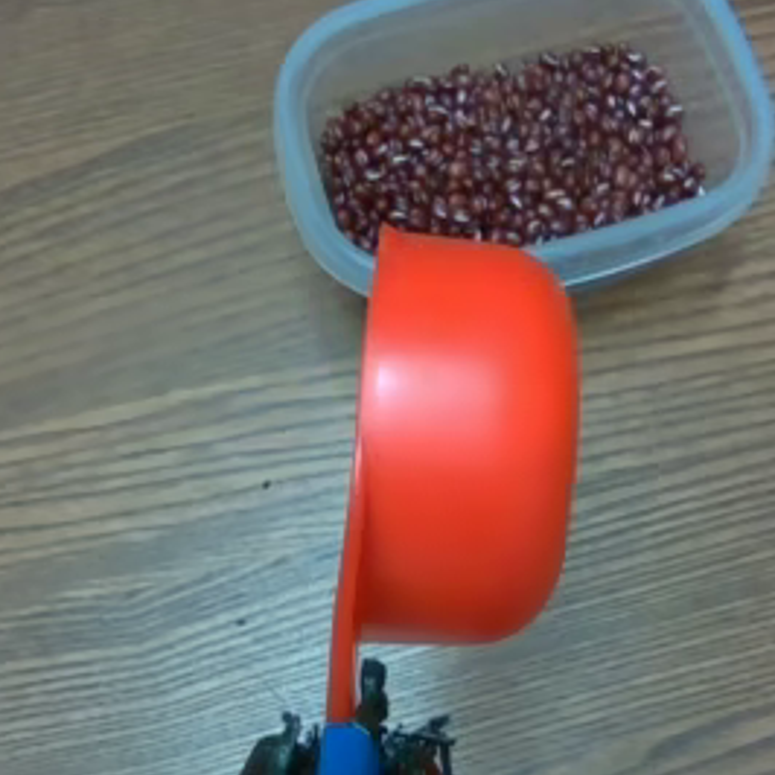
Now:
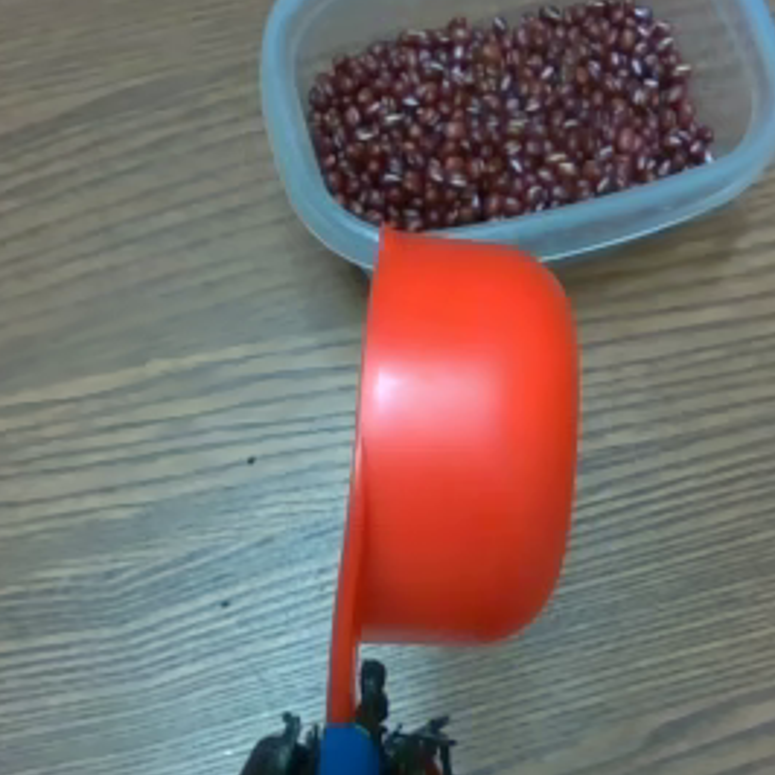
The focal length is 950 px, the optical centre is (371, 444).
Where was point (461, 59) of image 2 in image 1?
[464, 103]
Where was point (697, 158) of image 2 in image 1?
[690, 193]
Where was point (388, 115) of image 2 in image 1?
[395, 156]
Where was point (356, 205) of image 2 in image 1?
[365, 240]
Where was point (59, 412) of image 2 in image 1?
[84, 439]
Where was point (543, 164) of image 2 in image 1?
[542, 200]
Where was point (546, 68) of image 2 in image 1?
[544, 111]
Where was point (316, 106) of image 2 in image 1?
[326, 148]
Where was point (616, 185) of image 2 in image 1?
[612, 218]
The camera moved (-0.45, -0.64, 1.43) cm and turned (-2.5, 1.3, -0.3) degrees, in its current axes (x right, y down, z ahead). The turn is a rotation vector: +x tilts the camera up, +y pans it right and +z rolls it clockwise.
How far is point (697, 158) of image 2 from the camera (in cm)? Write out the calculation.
Match in image 1: (690, 193)
Lens distortion: small
With the camera's turn undone = (690, 193) rotated by (2.5, -1.3, 0.3) degrees = (671, 152)
Disparity in x = 671 - 697 = -26 px
Pixels from centre = 671 - 371 = 300 px
Depth = (focal length * move right - pixels from centre * move ahead) / disparity = (950 * (-0.45) - 300 * 1.43) / (-26) = (-427.5 - 429) / (-26) = -856.5 / (-26) = 32.9 cm
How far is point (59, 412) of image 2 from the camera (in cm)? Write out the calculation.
Match in image 1: (84, 439)
Lens distortion: small
With the camera's turn undone = (84, 439) rotated by (2.5, -1.3, 0.3) degrees = (60, 396)
Disparity in y = 396 - 412 = -16 px
Pixels from centre = 396 - 444 = -48 px
Depth = (focal length * move down - pixels from centre * move ahead) / disparity = (950 * (-0.64) - (-48) * 1.43) / (-16) = (-608 - (-68.64)) / (-16) = -539.36 / (-16) = 33.7 cm
